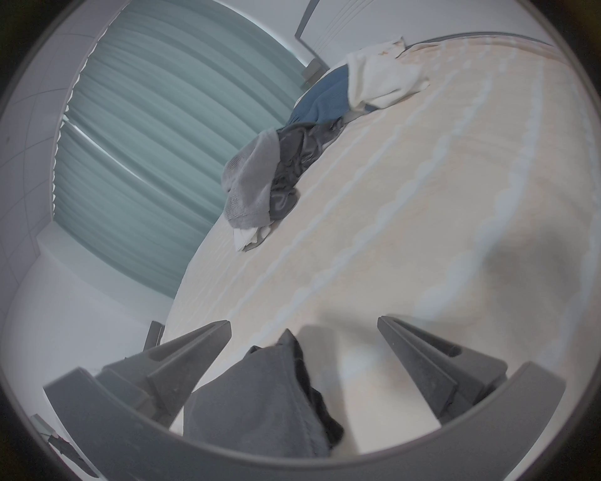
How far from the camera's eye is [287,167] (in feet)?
1.03

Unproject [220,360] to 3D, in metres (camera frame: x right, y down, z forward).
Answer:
(-0.121, 0.181, 0.197)

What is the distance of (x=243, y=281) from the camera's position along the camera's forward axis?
0.27m

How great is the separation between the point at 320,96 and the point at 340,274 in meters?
0.34

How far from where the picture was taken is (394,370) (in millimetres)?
69

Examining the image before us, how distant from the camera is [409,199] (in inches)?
4.66

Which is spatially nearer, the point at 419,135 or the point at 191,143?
the point at 419,135

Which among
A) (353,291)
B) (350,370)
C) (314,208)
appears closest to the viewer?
(350,370)

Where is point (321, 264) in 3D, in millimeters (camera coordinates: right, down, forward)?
(21, 22, 158)

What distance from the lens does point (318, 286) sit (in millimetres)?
147

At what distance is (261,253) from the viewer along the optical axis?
0.887ft

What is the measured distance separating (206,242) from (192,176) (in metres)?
0.74

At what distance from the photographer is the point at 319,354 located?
0.11 metres

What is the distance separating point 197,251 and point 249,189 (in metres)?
1.32

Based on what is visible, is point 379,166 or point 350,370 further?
point 379,166

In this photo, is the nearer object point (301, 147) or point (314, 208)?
point (314, 208)

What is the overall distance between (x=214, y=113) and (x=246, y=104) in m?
0.27

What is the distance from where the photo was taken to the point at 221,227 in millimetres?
824

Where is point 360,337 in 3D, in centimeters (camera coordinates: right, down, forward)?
(4.0, 6.5, 9.6)

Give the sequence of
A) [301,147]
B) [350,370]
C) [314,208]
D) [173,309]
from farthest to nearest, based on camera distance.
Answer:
1. [173,309]
2. [301,147]
3. [314,208]
4. [350,370]

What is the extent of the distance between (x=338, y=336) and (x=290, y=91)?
1.63 metres

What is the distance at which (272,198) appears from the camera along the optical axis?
0.864ft

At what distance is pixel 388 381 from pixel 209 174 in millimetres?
1662
